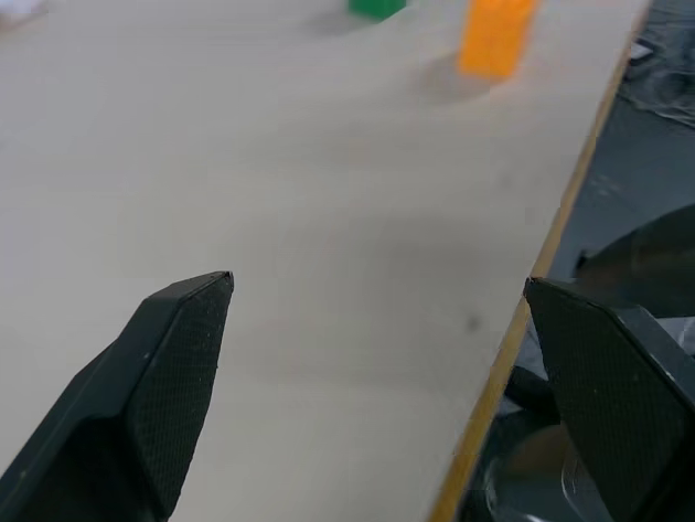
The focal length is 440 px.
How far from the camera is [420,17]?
294 mm

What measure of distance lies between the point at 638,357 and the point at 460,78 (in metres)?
0.216

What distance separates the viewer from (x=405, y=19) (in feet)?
0.968

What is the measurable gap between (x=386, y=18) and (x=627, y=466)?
12.14 inches

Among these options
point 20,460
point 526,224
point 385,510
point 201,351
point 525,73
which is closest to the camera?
point 20,460

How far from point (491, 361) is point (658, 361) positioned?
8.4cm

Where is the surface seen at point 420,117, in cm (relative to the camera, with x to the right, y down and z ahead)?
(3.9, -7.5, 22.8)

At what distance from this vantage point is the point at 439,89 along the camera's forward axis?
0.241 metres

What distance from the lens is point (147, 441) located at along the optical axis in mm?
62

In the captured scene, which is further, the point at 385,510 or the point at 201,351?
the point at 385,510

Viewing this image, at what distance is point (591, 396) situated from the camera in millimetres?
75

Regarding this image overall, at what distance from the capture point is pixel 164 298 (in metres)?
0.076

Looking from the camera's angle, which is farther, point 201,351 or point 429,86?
point 429,86

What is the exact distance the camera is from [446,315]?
15.5 centimetres

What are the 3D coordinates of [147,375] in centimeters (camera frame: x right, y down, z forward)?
(-2.9, 1.6, 6.2)

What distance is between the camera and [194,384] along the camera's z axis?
0.077m

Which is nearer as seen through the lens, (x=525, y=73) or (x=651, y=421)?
(x=651, y=421)

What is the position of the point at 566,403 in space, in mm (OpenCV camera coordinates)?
(42, 27, 82)

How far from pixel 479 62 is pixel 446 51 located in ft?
0.080

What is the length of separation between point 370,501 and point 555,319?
7.2cm

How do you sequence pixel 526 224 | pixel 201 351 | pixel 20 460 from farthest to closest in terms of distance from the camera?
pixel 526 224 > pixel 201 351 > pixel 20 460

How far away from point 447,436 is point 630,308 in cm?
7.4

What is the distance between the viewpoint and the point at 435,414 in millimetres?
135
